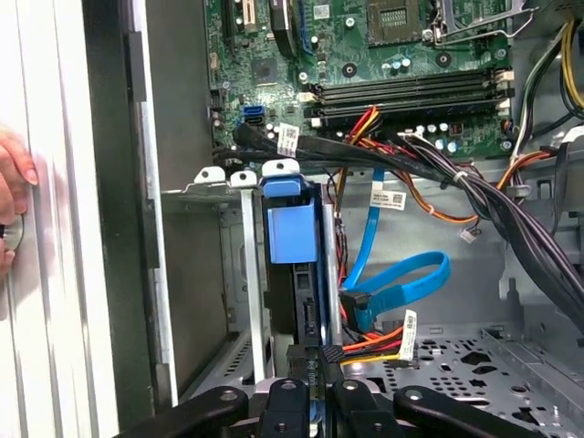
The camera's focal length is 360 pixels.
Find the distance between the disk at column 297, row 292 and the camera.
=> Approximately 6.8 inches
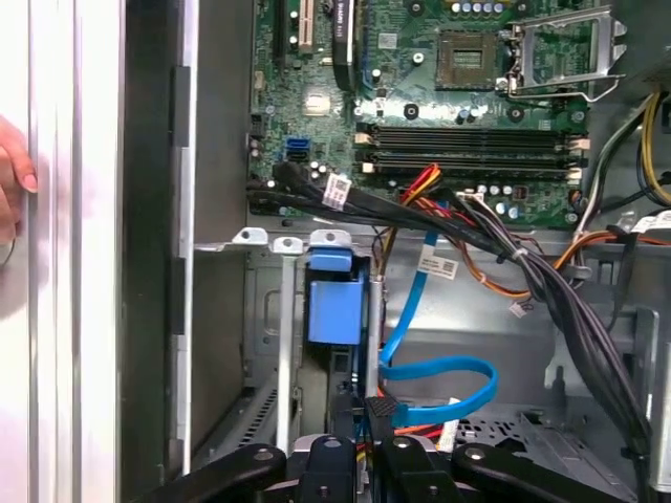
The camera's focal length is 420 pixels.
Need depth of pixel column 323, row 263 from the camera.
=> Approximately 6.7 inches
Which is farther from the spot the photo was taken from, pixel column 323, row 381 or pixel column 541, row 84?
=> Pixel column 541, row 84
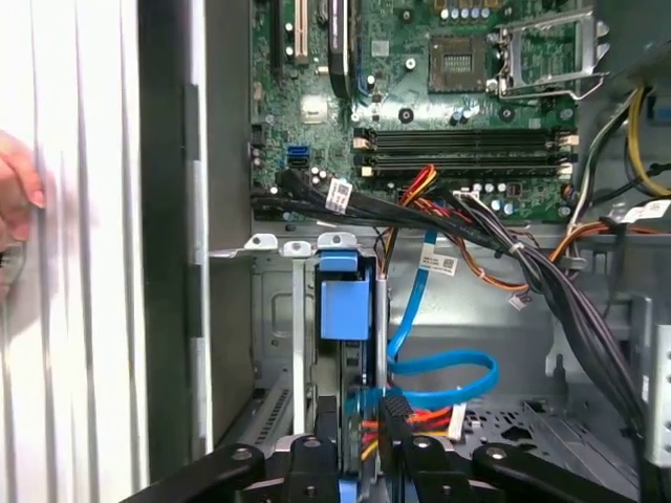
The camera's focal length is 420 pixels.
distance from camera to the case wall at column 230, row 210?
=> Approximately 10.3 inches
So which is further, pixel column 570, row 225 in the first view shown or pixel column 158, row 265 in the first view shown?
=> Pixel column 570, row 225 in the first view shown
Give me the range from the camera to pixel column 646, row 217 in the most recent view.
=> Approximately 9.0 inches
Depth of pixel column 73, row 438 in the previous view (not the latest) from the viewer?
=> Approximately 14.2 inches
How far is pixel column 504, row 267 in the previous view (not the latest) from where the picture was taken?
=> Approximately 12.4 inches
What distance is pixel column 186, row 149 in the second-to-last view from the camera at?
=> Approximately 6.5 inches
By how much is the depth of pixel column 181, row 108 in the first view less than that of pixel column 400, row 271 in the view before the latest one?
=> 3.5 inches
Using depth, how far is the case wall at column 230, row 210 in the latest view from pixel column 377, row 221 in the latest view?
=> Approximately 3.6 inches
